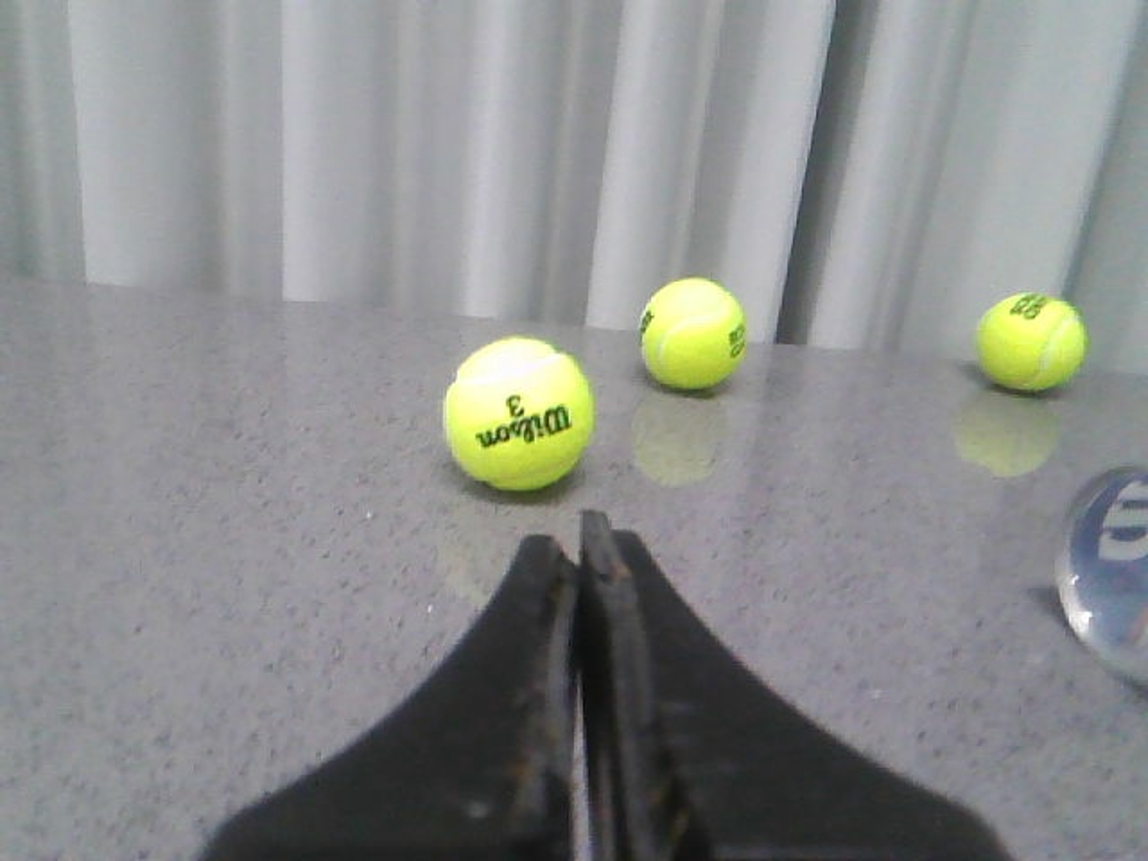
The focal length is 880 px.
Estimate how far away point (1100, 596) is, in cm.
34.3
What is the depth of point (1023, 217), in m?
0.663
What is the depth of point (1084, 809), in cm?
25.2
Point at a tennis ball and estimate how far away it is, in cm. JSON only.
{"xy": [521, 399], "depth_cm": 37.4}
